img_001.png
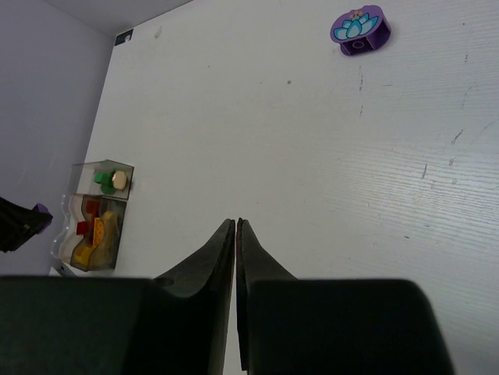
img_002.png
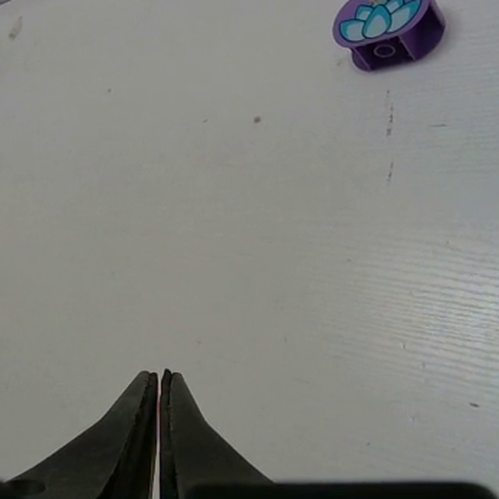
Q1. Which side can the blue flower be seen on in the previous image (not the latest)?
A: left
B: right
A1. B: right

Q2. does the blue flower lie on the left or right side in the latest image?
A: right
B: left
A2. A: right

